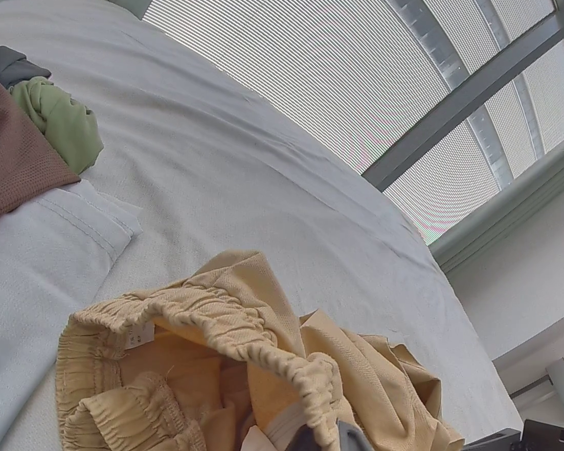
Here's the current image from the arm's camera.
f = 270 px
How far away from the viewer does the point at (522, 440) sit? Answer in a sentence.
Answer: Seen from the camera, the point at (522, 440) lies at a depth of 0.112 m.
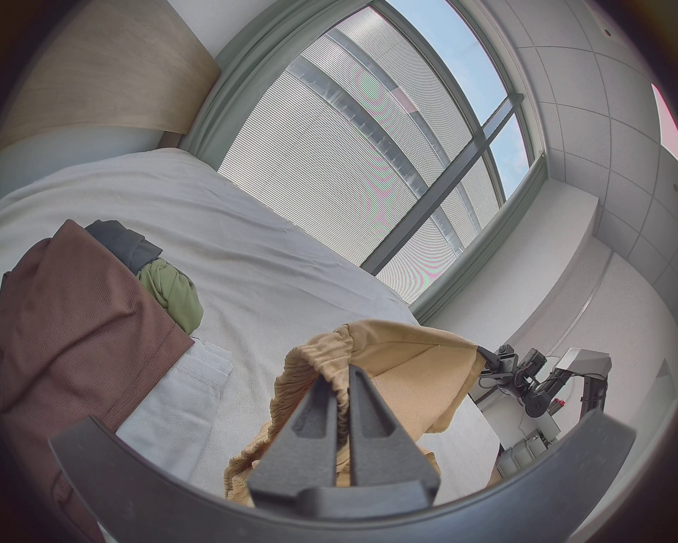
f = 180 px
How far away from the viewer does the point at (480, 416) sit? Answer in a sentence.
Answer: Seen from the camera, the point at (480, 416) lies at a depth of 0.678 m.
